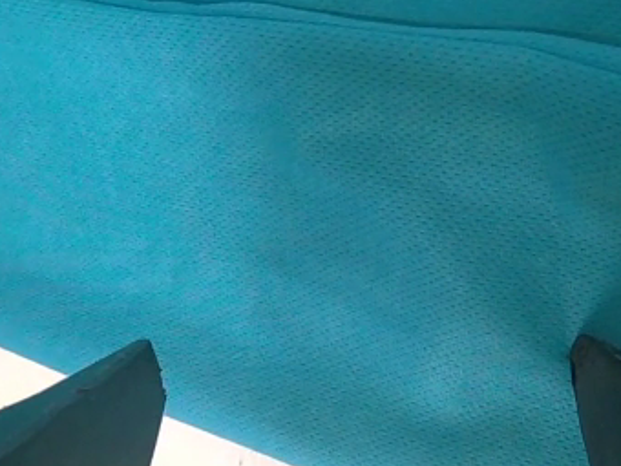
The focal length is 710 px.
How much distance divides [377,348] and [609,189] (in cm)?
6.4

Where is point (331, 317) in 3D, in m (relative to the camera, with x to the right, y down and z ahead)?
(0.005, 0.020, 0.169)

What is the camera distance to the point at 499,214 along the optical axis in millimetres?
141

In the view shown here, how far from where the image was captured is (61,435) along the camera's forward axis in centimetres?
10.3

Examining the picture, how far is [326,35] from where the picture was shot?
0.150 metres

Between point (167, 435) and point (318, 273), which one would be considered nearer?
point (318, 273)

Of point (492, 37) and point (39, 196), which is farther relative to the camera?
point (39, 196)

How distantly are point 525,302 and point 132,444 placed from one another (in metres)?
0.082

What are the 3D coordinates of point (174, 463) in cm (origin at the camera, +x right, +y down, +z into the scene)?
(-4.2, 7.2, 22.2)

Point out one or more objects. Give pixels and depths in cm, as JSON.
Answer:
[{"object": "cloth", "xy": [338, 154], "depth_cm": 15.6}]

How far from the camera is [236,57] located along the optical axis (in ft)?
0.531

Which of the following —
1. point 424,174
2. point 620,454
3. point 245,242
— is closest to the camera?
point 620,454

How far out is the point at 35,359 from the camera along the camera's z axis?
23.0 centimetres

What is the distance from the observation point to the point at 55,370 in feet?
0.748

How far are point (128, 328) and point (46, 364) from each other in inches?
1.62

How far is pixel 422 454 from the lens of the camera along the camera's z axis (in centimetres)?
16.7

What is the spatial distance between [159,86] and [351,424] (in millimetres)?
94

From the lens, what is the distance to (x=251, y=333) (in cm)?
18.3
